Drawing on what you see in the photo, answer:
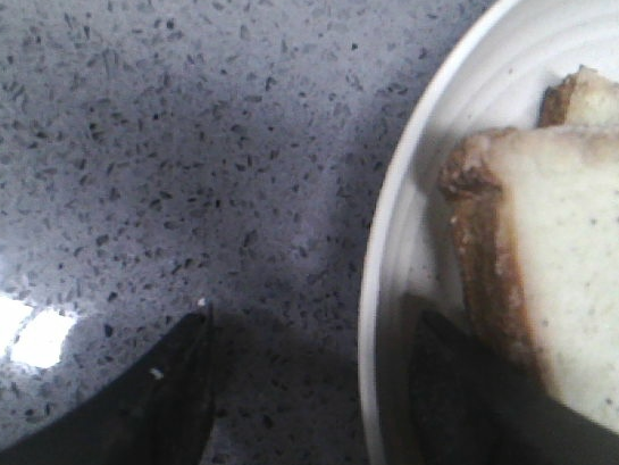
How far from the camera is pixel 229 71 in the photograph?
0.129 m

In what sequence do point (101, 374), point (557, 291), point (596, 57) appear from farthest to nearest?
point (596, 57) > point (101, 374) > point (557, 291)

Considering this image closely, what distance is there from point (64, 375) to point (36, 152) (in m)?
0.047

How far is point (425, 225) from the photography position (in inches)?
5.25

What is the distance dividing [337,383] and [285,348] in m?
0.015

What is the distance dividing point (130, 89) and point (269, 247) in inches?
1.85

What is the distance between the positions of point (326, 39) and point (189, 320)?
7.4 centimetres

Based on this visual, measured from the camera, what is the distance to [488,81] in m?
0.134

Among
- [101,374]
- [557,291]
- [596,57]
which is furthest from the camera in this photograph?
[596,57]

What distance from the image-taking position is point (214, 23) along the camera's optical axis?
0.422ft

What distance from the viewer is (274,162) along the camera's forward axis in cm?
13.1

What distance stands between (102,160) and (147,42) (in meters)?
0.028

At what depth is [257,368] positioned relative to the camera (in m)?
0.128

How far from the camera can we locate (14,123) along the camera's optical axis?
0.117 metres

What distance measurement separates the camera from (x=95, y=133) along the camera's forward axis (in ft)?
0.397

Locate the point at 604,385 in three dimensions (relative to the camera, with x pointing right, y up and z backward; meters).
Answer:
(0.052, -0.027, -0.099)

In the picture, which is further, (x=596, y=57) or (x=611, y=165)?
(x=596, y=57)

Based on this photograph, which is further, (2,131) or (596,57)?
(596,57)

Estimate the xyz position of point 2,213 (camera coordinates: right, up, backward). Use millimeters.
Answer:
(-63, 4, -116)

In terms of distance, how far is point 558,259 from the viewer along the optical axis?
3.94 inches

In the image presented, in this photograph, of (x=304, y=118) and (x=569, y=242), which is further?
(x=304, y=118)

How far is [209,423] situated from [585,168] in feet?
0.287

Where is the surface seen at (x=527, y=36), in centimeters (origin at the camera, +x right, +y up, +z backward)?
(5.2, 4.7, -13.4)
